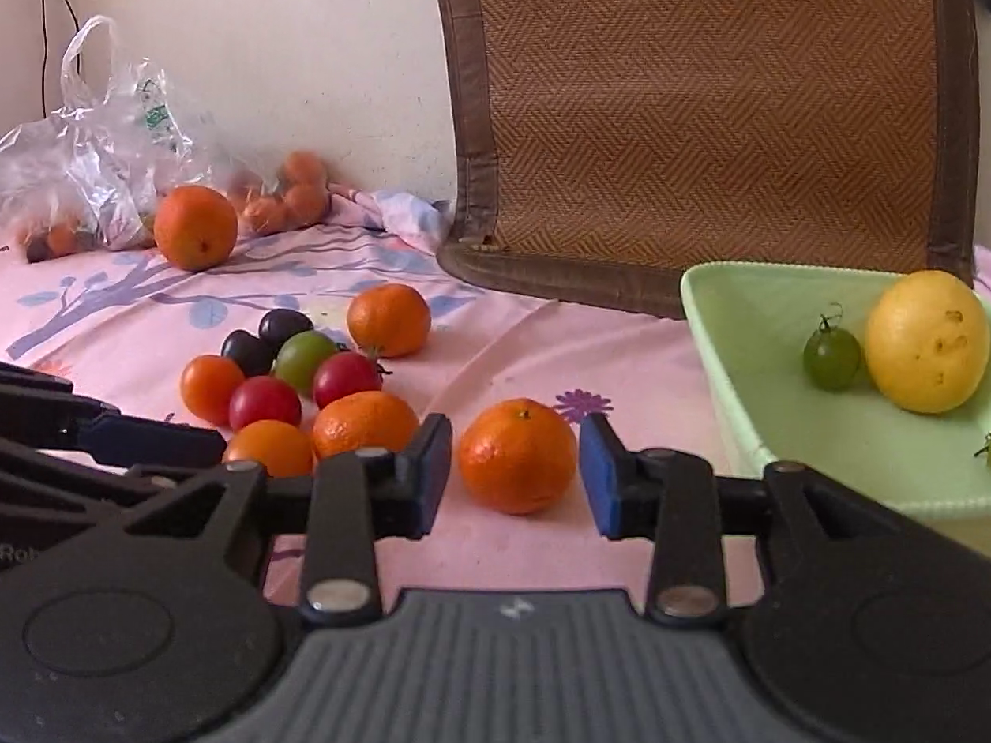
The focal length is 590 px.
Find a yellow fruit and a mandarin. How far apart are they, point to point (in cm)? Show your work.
Yellow fruit: at (928, 340), depth ≈ 20.6 cm
Mandarin: at (519, 455), depth ≈ 18.1 cm
Gap in the image plane ≈ 17.9 cm
Depth gap = 20.6 - 18.1 = 2.5 cm
Total distance = sqrt(gap in the image plane^2 + depth gap^2) = sqrt(17.9^2 + 2.5^2) = 18.1 cm
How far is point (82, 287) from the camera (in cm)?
36.5
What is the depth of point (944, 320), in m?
0.202
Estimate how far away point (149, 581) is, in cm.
5.0
